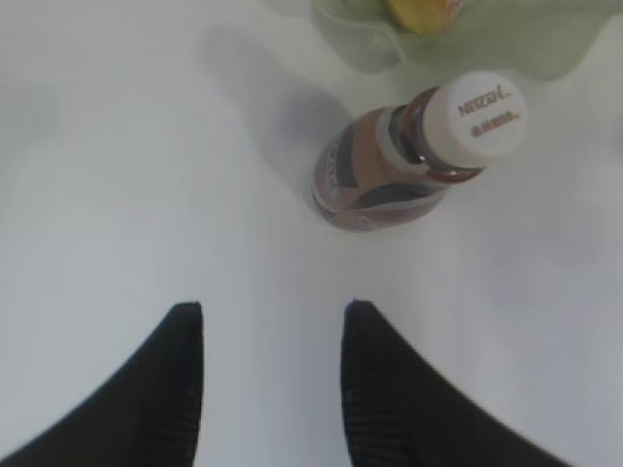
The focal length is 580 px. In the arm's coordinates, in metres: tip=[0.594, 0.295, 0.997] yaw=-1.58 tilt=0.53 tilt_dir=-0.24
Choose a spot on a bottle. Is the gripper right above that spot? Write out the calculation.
Bottle: pixel (415, 158)
Where the gripper would land: (215, 299)
Gap right in the picture ≈ 0.067 m
Gap up in the picture ≈ 0.060 m
Picture right, in the arm's axes = (cos(yaw), sin(yaw)) = (cos(-1.58), sin(-1.58)) = (-0.009, -1.000)
Picture up, in the arm's axes = (-sin(yaw), cos(yaw)) = (1.000, -0.009)
Move = gap right * picture right + gap up * picture up = 0.067 * (-0.009, -1.000) + 0.060 * (1.000, -0.009) = (0.059, -0.068) m
Goal = tip + move = (0.594, 0.295) + (0.059, -0.068) = (0.653, 0.227) m
Length of the move = sqrt(0.059^2 + (-0.068)^2) = 0.090 m
Lined up (within 0.02 m)? 0.090 >= 0.02, so no
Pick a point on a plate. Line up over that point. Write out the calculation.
Plate: pixel (544, 11)
Where the gripper would land: (215, 299)
Gap right in the picture ≈ 0.203 m
Gap up in the picture ≈ 0.184 m
Picture right, in the arm's axes = (cos(yaw), sin(yaw)) = (cos(-1.58), sin(-1.58)) = (-0.009, -1.000)
Picture up, in the arm's axes = (-sin(yaw), cos(yaw)) = (1.000, -0.009)
Move = gap right * picture right + gap up * picture up = 0.203 * (-0.009, -1.000) + 0.184 * (1.000, -0.009) = (0.182, -0.205) m
Goal = tip + move = (0.594, 0.295) + (0.182, -0.205) = (0.776, 0.090) m
Length of the move = sqrt(0.182^2 + (-0.205)^2) = 0.274 m
Lined up to begin with (within 0.02 m)? 0.274 >= 0.02, so no
